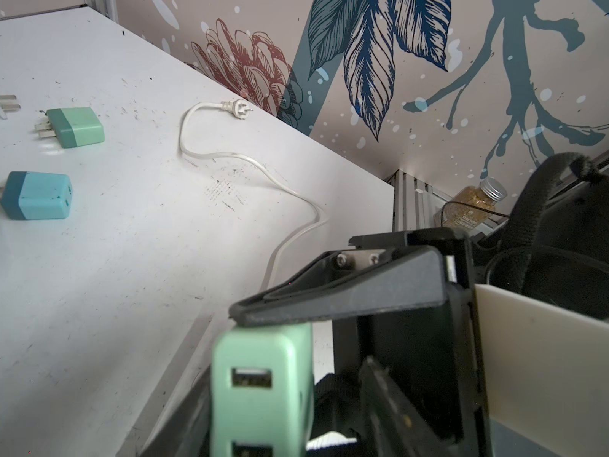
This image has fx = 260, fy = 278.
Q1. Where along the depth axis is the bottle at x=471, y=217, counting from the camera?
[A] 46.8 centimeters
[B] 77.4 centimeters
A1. A

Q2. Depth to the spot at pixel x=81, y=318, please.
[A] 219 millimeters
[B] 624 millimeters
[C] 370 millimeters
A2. A

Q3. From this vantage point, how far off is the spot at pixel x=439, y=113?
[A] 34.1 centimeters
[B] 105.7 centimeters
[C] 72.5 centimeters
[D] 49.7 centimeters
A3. D

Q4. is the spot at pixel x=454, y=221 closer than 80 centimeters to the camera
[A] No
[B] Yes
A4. B

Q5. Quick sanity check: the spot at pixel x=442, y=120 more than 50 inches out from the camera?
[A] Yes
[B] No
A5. B

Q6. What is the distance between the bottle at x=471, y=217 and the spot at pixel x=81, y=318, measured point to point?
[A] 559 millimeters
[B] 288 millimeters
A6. A

